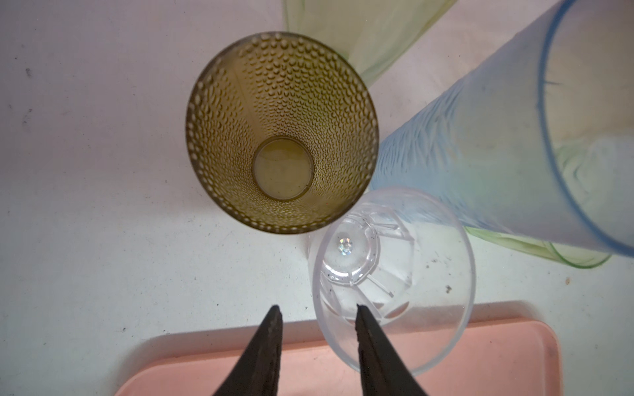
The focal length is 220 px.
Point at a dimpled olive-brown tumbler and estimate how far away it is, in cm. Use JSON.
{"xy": [282, 129], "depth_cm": 16.9}
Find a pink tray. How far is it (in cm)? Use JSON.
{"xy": [503, 359], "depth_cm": 21.4}
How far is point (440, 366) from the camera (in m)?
0.201
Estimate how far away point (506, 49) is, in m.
0.077
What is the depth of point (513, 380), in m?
0.216
